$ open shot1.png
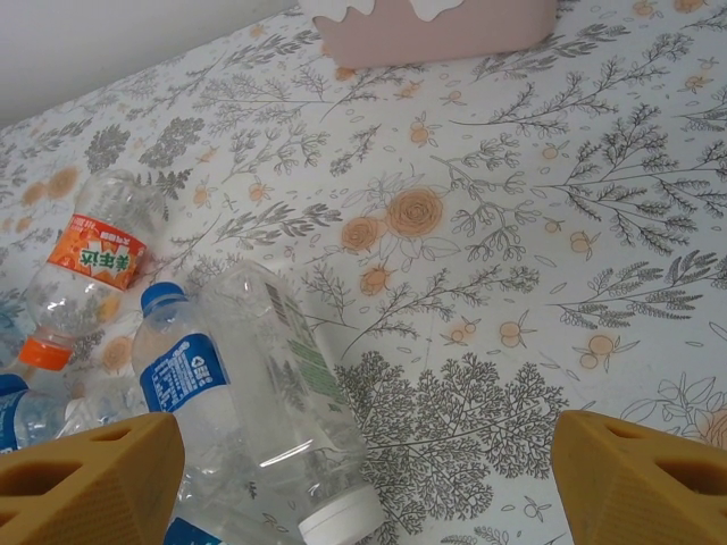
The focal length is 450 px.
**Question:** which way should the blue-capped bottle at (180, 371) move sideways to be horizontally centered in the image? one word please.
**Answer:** Right

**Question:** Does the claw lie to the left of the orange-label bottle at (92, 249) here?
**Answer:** No

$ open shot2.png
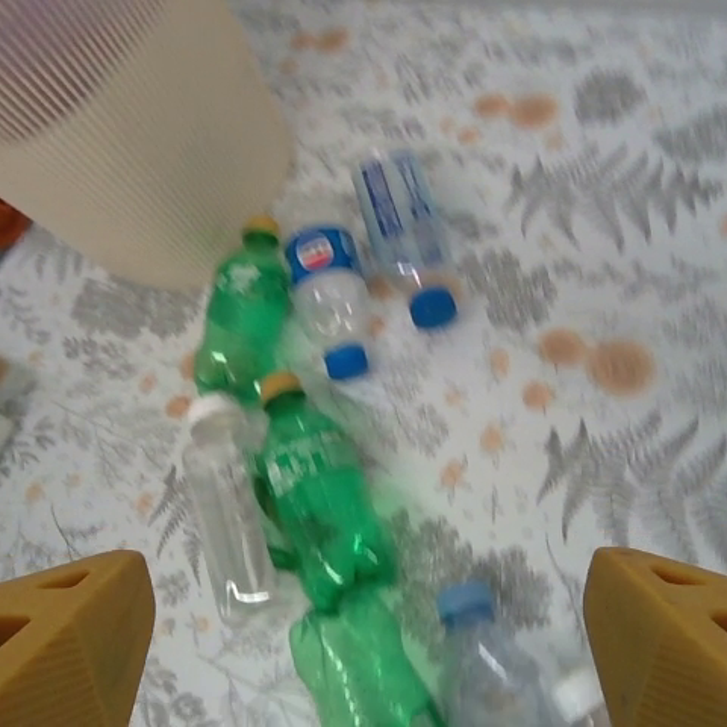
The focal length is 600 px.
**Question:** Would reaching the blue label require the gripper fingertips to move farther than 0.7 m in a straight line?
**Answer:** No

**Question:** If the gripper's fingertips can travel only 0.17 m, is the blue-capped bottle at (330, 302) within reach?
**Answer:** No

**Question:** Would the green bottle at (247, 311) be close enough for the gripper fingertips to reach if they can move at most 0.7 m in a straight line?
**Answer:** Yes

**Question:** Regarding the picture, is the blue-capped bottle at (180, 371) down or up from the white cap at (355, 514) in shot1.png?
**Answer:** Up

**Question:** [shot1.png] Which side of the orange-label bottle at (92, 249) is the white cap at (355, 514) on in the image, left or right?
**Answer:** Right

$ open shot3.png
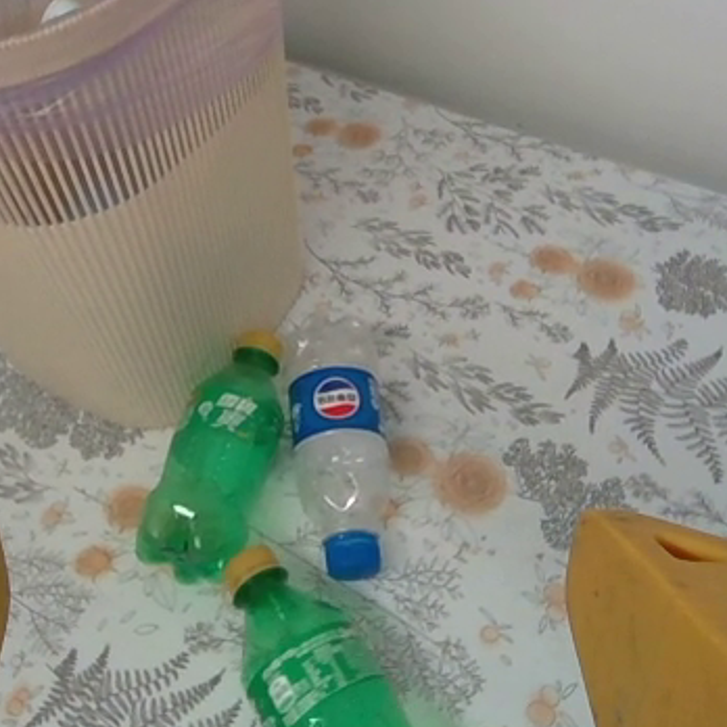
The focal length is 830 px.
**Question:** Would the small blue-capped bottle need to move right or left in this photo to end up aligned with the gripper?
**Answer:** Left

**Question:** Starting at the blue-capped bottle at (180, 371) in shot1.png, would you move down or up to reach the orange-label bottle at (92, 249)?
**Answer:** Up

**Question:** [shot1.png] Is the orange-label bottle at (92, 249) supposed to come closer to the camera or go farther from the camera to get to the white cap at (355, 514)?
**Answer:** Closer

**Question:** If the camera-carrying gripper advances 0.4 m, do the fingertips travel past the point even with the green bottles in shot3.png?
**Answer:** Yes

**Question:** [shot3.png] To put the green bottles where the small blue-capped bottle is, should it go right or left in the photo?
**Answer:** Right

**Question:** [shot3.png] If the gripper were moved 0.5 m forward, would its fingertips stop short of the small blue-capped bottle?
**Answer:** No

